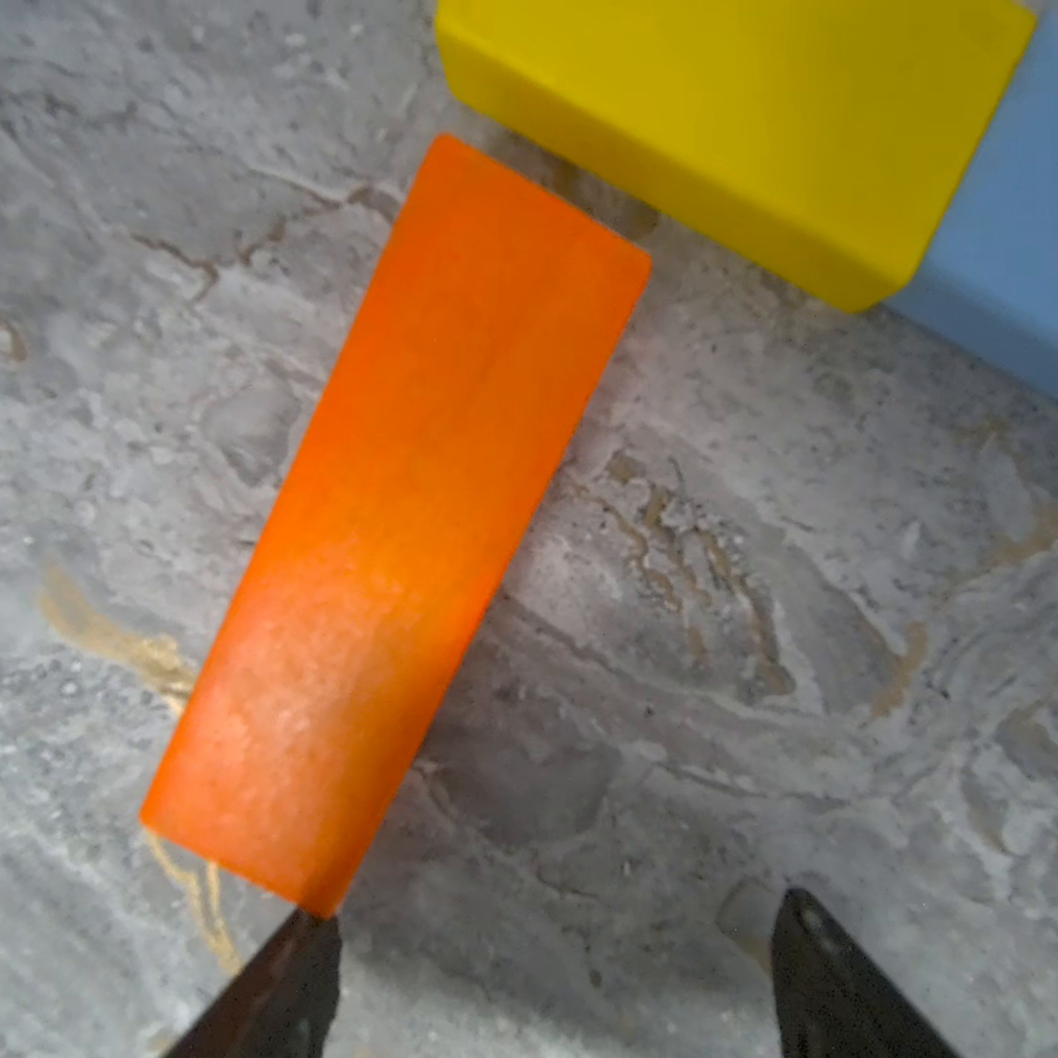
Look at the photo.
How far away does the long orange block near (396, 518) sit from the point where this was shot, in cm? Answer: 7.8 cm.
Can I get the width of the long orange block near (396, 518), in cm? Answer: 2.8 cm.
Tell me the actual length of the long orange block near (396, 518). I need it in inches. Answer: 3.4 in.
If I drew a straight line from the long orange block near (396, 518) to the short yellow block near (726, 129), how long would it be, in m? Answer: 0.056 m.
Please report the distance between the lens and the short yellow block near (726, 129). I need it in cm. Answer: 7.2 cm.
